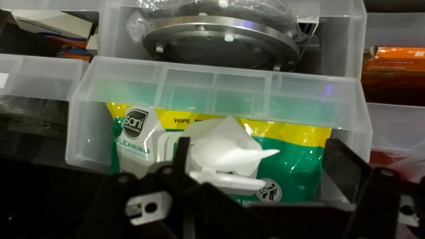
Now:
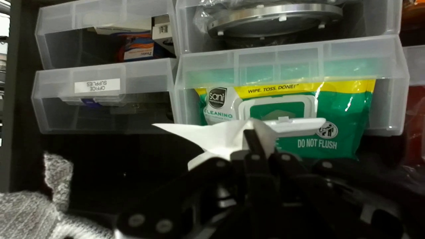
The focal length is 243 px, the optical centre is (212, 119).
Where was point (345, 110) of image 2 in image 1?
[292, 167]
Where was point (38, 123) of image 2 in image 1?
out of view
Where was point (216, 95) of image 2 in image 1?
[134, 120]
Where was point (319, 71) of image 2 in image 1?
[263, 107]
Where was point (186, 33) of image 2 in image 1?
[113, 37]
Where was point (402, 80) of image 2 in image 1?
[363, 137]
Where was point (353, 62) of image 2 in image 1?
[306, 103]
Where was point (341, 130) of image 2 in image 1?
[286, 194]
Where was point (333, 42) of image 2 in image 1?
[284, 75]
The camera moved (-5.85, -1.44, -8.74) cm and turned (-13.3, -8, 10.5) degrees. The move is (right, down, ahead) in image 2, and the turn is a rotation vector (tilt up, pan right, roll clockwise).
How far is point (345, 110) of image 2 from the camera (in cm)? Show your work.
In image 1: (292, 167)
Lens distortion: small
Without the rotation = (292, 167) rotated by (13.3, 8, -10.5) degrees = (333, 92)
Parallax in y = 92 - 110 = -18 px
Pixels from centre = 92 - 119 = -27 px
Depth = (focal length * move down - pixels from centre * move ahead) / parallax = (243 * (-1.44) - (-27) * (-8.74)) / (-18) = (-349.92 - 235.98) / (-18) = -585.9 / (-18) = 32.5 cm
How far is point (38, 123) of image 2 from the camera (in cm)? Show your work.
In image 1: out of view, so can't triangulate
Depth by eye ≈ 43.6 cm
